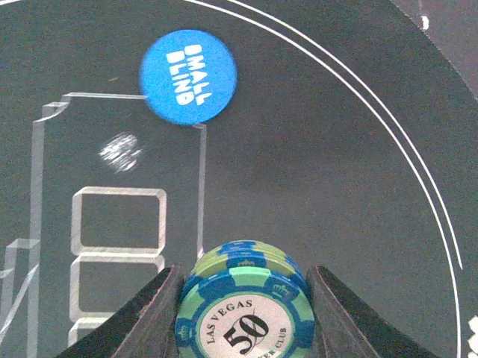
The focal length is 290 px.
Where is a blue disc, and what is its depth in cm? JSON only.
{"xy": [188, 72], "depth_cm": 14.9}
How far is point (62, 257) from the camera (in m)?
0.151
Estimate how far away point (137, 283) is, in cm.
15.4
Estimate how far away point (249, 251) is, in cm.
8.5
